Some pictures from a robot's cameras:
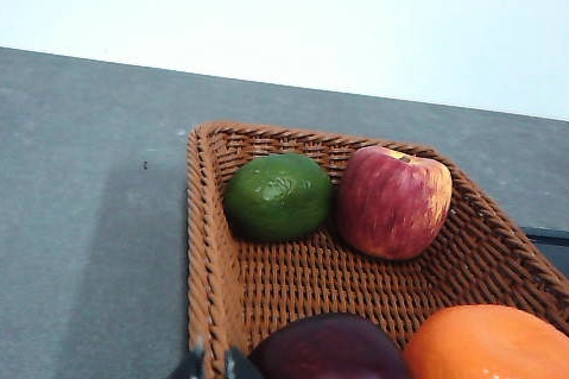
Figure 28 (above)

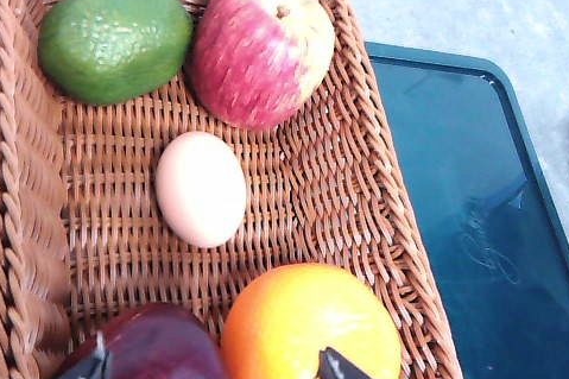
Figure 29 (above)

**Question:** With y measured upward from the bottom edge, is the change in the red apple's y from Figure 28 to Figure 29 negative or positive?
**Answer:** positive

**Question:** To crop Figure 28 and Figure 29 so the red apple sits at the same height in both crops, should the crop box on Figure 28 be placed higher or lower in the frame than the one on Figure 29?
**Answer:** lower

